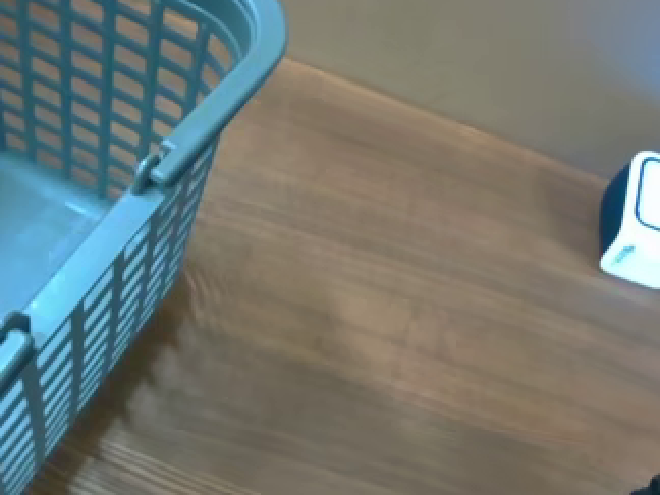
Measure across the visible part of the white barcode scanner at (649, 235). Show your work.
True span ≈ 14.2 cm
Opposite edges: (645, 283), (658, 153)
Span in the image = √((658 − 645)² + (283 − 153)²) = 131 px
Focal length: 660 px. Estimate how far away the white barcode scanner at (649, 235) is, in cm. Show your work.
Distance = focal length × true span ÷ span in the image = 660 × 14.2 ÷ 131 = 71.5 cm
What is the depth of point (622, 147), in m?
0.784
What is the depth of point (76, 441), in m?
0.496
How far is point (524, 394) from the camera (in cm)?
61.6
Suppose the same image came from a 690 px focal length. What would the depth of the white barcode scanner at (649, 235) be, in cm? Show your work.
Distance = focal length × true span ÷ span in the image = 690 × 14.2 ÷ 131 = 74.8 cm
